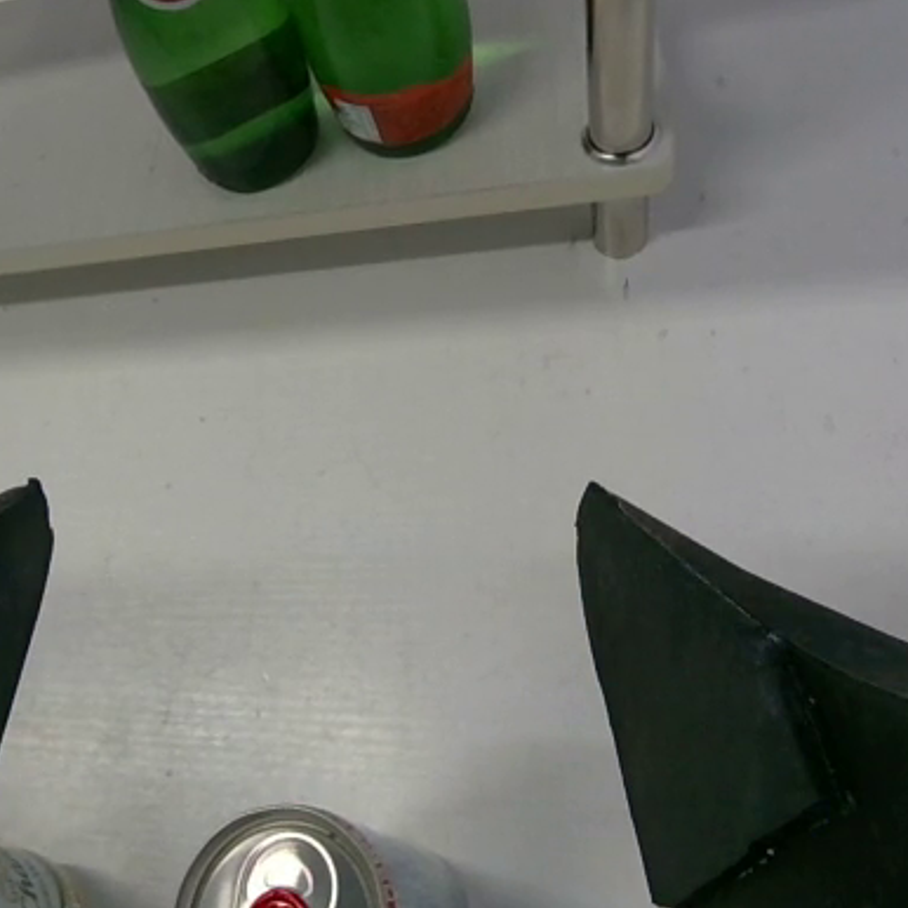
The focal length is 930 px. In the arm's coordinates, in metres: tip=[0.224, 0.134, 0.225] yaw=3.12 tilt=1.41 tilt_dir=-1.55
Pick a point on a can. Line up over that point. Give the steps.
Can: pixel (292, 888)
Spot straight below the gripper: (499, 746)
Offset right in the image ≈ -0.032 m
Offset up in the image ≈ -0.051 m
Image right, in the arm's axes = (cos(yaw), sin(yaw)) = (cos(3.12), sin(3.12)) = (-1.000, 0.022)
Image up, in the arm's axes = (-sin(yaw), cos(yaw)) = (-0.022, -1.000)
Move = offset right × image right + offset up × image up = -0.032 × (-1.000, 0.022) + (-0.051) × (-0.022, -1.000) = (0.033, 0.050) m
Goal = tip + move = (0.224, 0.134) + (0.033, 0.050) = (0.257, 0.184) m
Length of the move = √(0.033² + 0.050²) = 0.060 m
Already lined up (within 0.02 m)? 0.060 ≥ 0.02, so no
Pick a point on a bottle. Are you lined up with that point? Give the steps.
Bottle: pixel (205, 22)
Spot straight below the gripper: (499, 746)
Offset right in the image ≈ -0.068 m
Offset up in the image ≈ 0.230 m
Image right, in the arm's axes = (cos(yaw), sin(yaw)) = (cos(3.12), sin(3.12)) = (-1.000, 0.022)
Image up, in the arm's axes = (-sin(yaw), cos(yaw)) = (-0.022, -1.000)
Move = offset right × image right + offset up × image up = -0.068 × (-1.000, 0.022) + 0.230 × (-0.022, -1.000) = (0.063, -0.231) m
Goal = tip + move = (0.224, 0.134) + (0.063, -0.231) = (0.287, -0.097) m
Length of the move = √(0.063² + (-0.231)²) = 0.239 m
Lined up (within 0.02 m)? 0.239 ≥ 0.02, so no
